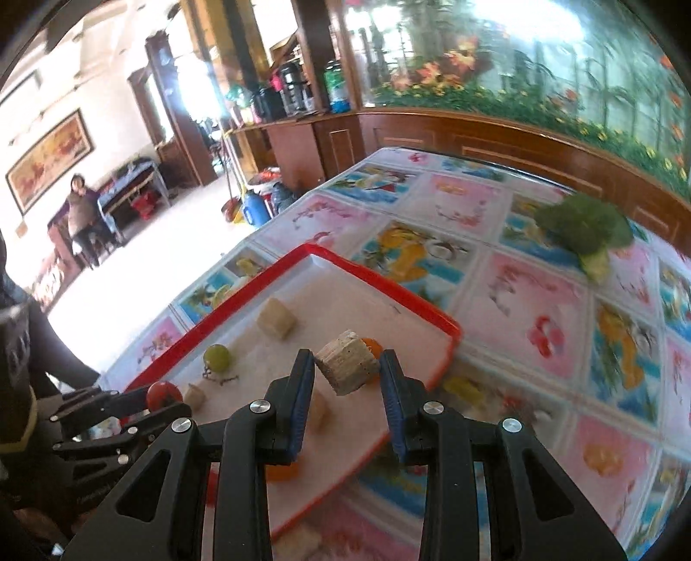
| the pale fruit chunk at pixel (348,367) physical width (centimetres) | 2 |
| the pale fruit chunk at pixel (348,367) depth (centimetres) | 11 |
